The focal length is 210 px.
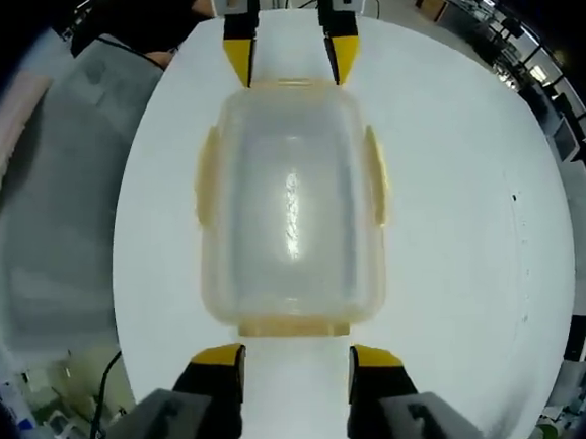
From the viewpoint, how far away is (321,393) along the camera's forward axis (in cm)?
15.1

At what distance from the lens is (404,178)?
0.205 m

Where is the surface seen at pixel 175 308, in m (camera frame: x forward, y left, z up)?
(0.169, 0.113, -0.082)

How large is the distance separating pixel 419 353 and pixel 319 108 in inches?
11.47

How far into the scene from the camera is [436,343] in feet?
0.533

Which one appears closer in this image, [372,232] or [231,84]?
[372,232]

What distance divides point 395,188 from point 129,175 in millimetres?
309

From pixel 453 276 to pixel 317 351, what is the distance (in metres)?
0.168

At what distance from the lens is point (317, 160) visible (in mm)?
207

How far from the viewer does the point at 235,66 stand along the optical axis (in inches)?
5.29

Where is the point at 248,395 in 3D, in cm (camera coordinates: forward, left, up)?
(14.9, 4.3, -16.7)

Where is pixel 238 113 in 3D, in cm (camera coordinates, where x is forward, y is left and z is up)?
(22.3, 6.3, 12.6)

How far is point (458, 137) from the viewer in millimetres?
228

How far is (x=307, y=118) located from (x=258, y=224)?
0.432ft

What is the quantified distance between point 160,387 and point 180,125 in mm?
309

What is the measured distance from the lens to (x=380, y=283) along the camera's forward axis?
17.9cm

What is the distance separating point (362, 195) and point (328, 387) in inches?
7.50

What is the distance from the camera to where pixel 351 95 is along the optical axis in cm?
23.3

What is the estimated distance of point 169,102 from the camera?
0.764 feet

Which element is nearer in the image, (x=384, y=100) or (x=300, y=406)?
(x=300, y=406)

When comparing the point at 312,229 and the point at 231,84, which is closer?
the point at 312,229
